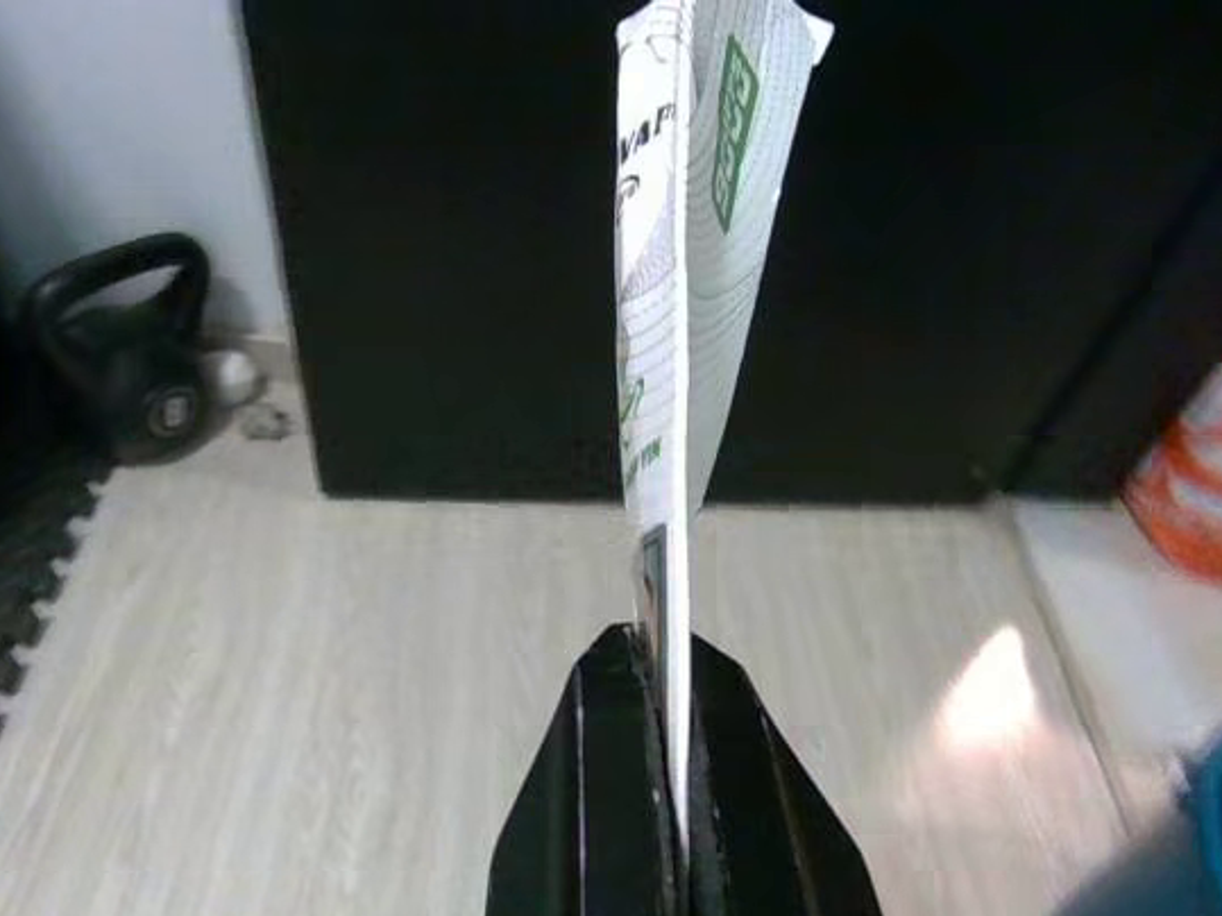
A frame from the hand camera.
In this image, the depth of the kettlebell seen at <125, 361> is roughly ninety-five centimetres.
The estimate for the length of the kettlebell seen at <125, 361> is twenty-two centimetres.
